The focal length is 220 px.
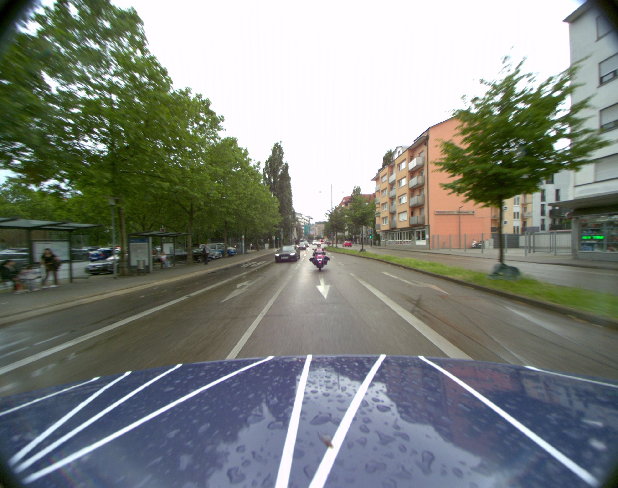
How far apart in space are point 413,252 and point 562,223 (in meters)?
31.6

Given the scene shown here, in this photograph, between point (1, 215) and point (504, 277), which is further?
point (1, 215)

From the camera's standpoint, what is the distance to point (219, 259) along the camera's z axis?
2497cm

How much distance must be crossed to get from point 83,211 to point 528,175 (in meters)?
34.7

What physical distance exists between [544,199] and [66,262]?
6687cm

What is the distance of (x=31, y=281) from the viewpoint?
28.3 feet

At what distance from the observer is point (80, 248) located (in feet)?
35.4

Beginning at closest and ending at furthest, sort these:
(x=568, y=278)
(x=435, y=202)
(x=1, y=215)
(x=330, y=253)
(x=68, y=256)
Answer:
(x=568, y=278) < (x=68, y=256) < (x=330, y=253) < (x=435, y=202) < (x=1, y=215)

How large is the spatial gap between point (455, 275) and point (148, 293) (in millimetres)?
12396

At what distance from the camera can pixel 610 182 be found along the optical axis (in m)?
12.9

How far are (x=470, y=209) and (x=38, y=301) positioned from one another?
134 ft

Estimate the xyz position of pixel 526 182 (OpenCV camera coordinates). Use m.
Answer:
(6.09, -1.79, 6.11)

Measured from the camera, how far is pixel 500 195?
613 centimetres

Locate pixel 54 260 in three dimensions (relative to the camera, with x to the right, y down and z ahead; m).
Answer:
(-11.13, 0.62, 9.45)

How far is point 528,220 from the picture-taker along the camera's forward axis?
42527 millimetres

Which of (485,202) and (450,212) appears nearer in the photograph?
(485,202)

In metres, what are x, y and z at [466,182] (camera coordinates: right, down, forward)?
(5.00, -2.02, 6.93)

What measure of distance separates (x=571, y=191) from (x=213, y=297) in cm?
2309

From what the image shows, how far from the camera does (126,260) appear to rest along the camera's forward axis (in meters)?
13.7

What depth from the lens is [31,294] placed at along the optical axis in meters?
8.58

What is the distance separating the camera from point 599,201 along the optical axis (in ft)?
41.6

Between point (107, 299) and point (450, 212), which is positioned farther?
point (450, 212)

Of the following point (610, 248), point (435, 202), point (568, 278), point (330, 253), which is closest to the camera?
point (568, 278)
